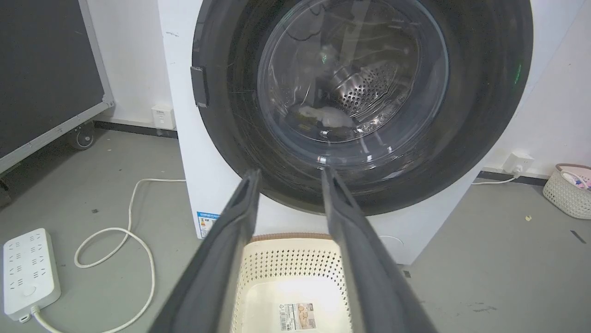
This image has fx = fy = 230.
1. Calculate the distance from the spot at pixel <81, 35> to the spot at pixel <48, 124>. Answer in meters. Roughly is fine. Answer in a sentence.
The real-world distance between the spot at pixel <81, 35> and the spot at pixel <48, 124> is approximately 0.35m.
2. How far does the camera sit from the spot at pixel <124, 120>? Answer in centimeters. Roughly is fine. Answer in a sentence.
From the lens, the spot at pixel <124, 120> is about 106cm away.
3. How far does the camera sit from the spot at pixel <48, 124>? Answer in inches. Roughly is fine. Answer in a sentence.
The spot at pixel <48, 124> lies at roughly 29in from the camera.
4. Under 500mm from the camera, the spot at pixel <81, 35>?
no
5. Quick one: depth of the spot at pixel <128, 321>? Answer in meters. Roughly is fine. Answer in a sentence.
The spot at pixel <128, 321> sits 0.47m from the camera.
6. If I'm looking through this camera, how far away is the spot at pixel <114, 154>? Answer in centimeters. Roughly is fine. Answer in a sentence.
Measured from the camera, the spot at pixel <114, 154> is 95cm away.
